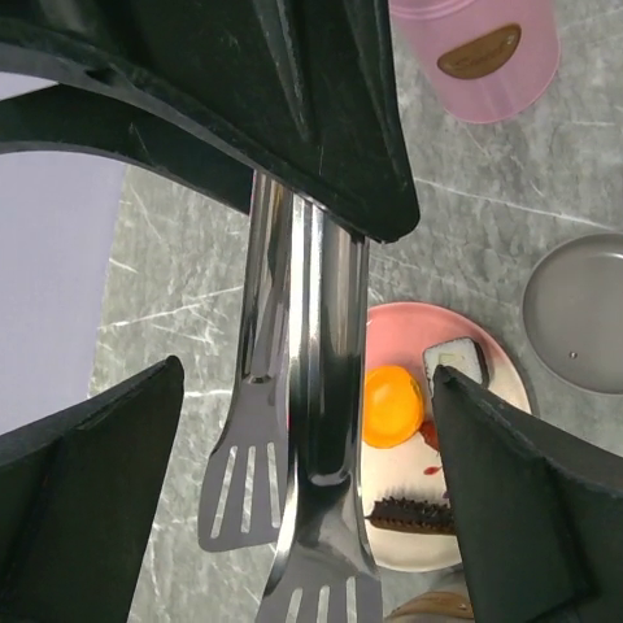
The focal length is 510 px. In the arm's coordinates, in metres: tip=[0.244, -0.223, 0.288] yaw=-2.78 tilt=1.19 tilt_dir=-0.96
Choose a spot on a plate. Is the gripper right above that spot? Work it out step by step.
Plate: at (615, 310)
Spot straight below the gripper: (306, 375)
Error right in the image ≈ 0.074 m
Error up in the image ≈ 0.069 m
Image right, in the arm's axes = (cos(yaw), sin(yaw)) = (cos(-2.78), sin(-2.78)) = (-0.935, -0.354)
Image up, in the arm's axes = (-sin(yaw), cos(yaw)) = (0.354, -0.935)
Move = error right * image right + error up * image up = 0.074 * (-0.935, -0.354) + 0.069 * (0.354, -0.935) = (-0.045, -0.091) m
New position = tip + move = (0.244, -0.223) + (-0.045, -0.091) = (0.199, -0.314) m
Length of the move = sqrt((-0.045)^2 + (-0.091)^2) = 0.102 m
Lined up (within 0.02 m)? 0.102 >= 0.02, so no
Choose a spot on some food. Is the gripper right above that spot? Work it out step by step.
Food: at (393, 401)
Spot straight below the gripper: (306, 375)
Error right in the image ≈ -0.081 m, ignoring height (the point only appears right of the landing spot because of the viewpoint)
Error up in the image ≈ 0.010 m, ignoring height (the point only appears below the landing spot because of the viewpoint)
Image right, in the arm's axes = (cos(yaw), sin(yaw)) = (cos(-2.78), sin(-2.78)) = (-0.935, -0.354)
Image up, in the arm's axes = (-sin(yaw), cos(yaw)) = (0.354, -0.935)
Move = error right * image right + error up * image up = -0.081 * (-0.935, -0.354) + 0.010 * (0.354, -0.935) = (0.079, 0.019) m
New position = tip + move = (0.244, -0.223) + (0.079, 0.019) = (0.323, -0.204) m
Length of the move = sqrt(0.079^2 + 0.019^2) = 0.081 m
Lined up (within 0.02 m)? 0.081 >= 0.02, so no
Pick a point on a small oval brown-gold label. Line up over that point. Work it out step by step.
Small oval brown-gold label: at (471, 61)
Spot straight below the gripper: (306, 375)
Error right in the image ≈ 0.009 m
Error up in the image ≈ 0.239 m
Image right, in the arm's axes = (cos(yaw), sin(yaw)) = (cos(-2.78), sin(-2.78)) = (-0.935, -0.354)
Image up, in the arm's axes = (-sin(yaw), cos(yaw)) = (0.354, -0.935)
Move = error right * image right + error up * image up = 0.009 * (-0.935, -0.354) + 0.239 * (0.354, -0.935) = (0.076, -0.227) m
New position = tip + move = (0.244, -0.223) + (0.076, -0.227) = (0.320, -0.450) m
Length of the move = sqrt(0.076^2 + (-0.227)^2) = 0.239 m
Lined up already (within 0.02 m)? 0.239 >= 0.02, so no
